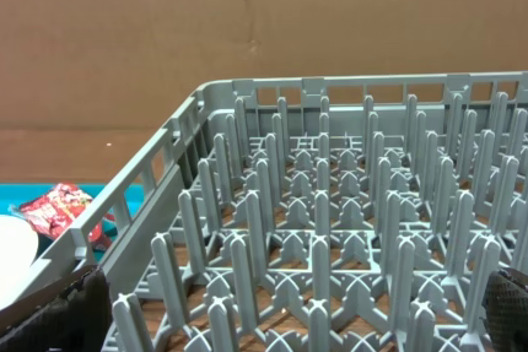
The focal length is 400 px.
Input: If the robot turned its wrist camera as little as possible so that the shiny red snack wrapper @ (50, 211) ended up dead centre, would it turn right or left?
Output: left
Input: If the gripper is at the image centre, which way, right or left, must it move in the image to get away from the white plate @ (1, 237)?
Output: right
